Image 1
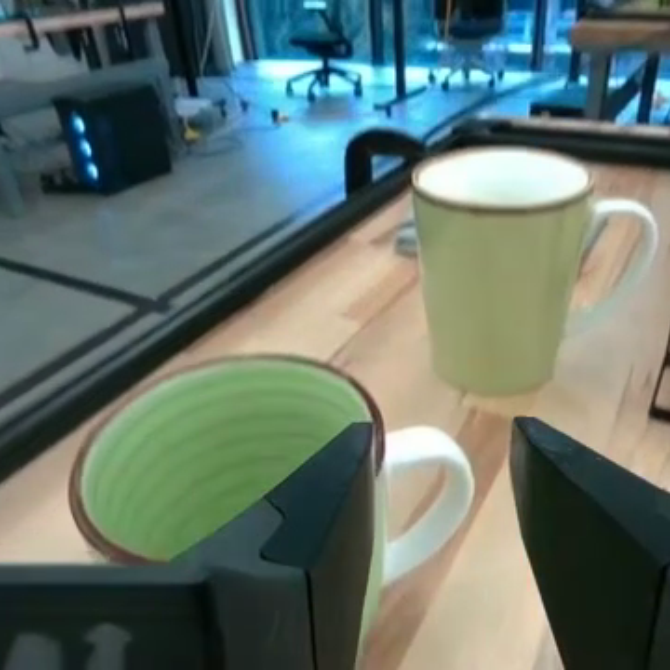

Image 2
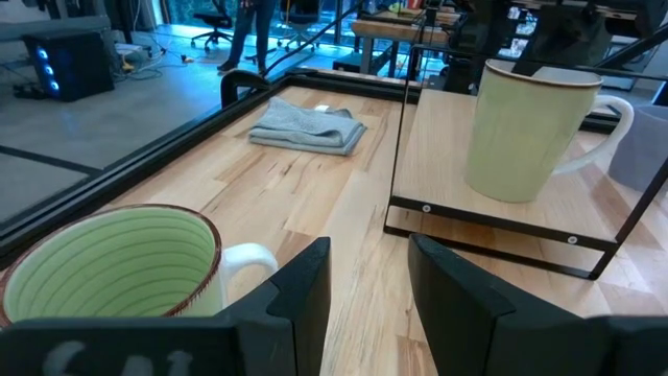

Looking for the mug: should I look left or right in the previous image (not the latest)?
Right.

